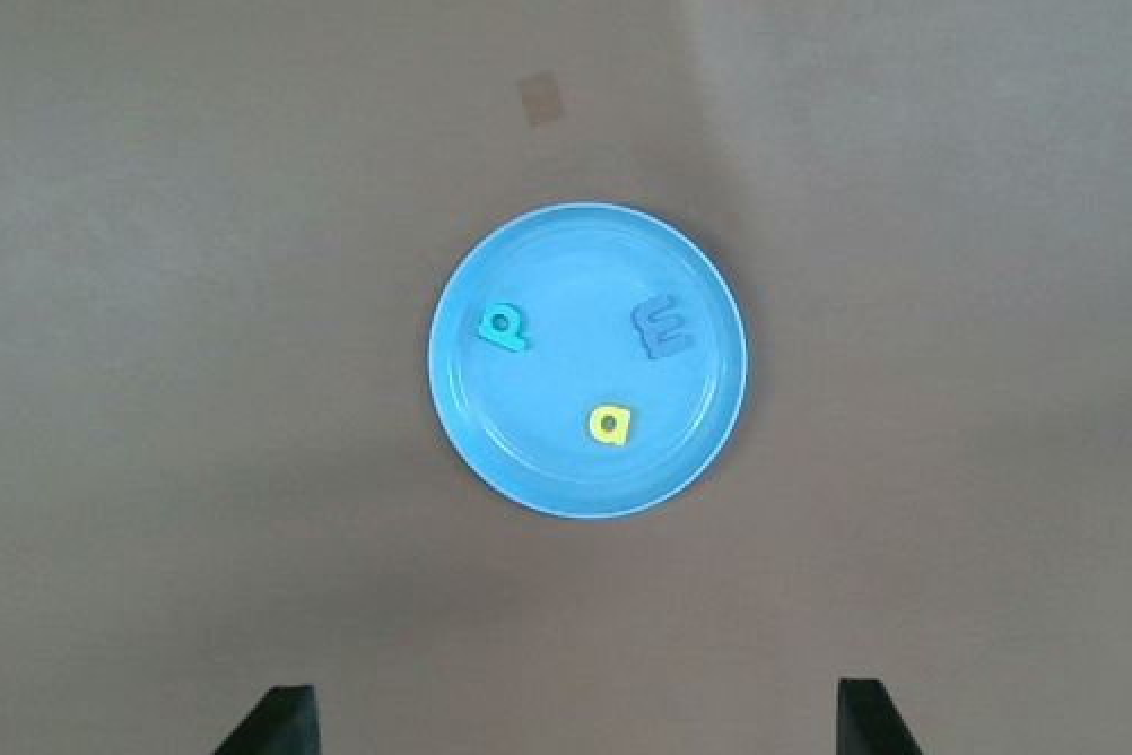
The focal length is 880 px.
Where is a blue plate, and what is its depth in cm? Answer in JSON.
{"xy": [588, 335], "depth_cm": 56.2}
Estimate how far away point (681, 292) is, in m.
0.555
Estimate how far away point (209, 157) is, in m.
0.551
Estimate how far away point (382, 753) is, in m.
0.609
